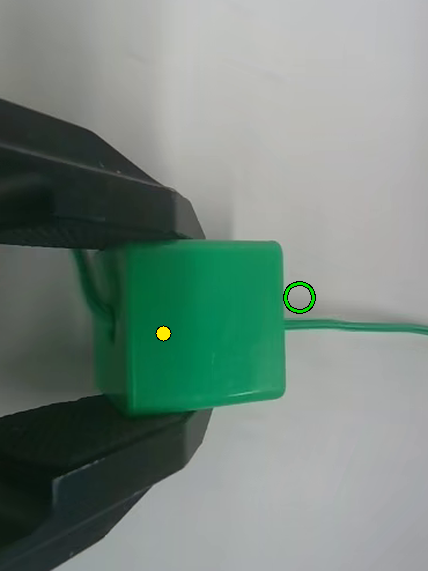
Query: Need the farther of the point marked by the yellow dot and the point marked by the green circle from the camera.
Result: the point marked by the green circle
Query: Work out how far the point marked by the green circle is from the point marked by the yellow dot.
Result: around 0.053 metres
